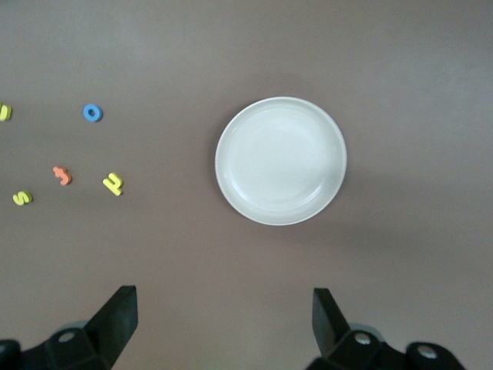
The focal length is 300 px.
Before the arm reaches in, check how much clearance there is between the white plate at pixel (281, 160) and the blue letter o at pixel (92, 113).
Roughly 7 inches

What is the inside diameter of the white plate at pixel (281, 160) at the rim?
Roughly 7 inches

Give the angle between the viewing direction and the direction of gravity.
Roughly 15 degrees

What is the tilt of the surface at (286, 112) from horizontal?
Roughly 22 degrees

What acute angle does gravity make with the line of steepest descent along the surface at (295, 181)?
Roughly 89 degrees

